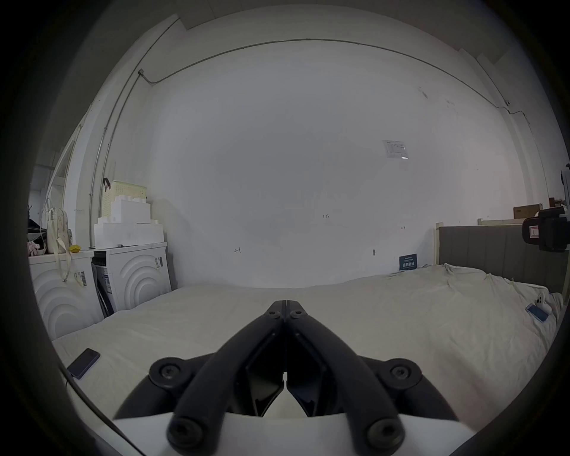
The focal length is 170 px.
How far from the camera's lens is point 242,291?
1.035 metres

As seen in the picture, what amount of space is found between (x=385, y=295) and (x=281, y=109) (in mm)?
1498

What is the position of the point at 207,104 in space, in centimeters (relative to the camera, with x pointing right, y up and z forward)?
(-75.8, 120.6, 122.7)

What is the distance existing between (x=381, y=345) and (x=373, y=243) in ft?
2.764

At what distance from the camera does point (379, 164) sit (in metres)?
1.105

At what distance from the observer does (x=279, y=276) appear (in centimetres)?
115.9

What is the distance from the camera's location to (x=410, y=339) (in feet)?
1.175

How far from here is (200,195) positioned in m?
1.220

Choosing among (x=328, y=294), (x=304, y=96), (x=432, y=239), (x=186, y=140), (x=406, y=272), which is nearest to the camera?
(x=328, y=294)

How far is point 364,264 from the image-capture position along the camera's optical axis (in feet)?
3.641

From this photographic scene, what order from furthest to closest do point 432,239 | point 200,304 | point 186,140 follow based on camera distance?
point 186,140
point 432,239
point 200,304

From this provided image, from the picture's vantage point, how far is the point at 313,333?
0.236 feet

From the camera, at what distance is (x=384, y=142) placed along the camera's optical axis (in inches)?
43.25

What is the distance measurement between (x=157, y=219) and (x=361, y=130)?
192.5 centimetres

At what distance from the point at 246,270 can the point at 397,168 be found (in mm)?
1410

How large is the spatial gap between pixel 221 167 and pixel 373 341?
1398mm

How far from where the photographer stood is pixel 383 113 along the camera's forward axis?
3.584ft

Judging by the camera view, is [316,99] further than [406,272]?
Yes

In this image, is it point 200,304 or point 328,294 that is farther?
point 328,294

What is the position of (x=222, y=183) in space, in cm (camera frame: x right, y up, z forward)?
(-48.5, 34.2, 120.4)

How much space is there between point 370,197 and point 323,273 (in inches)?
25.34

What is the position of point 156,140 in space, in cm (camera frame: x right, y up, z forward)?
(-136.3, 93.0, 128.0)

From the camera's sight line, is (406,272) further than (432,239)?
No
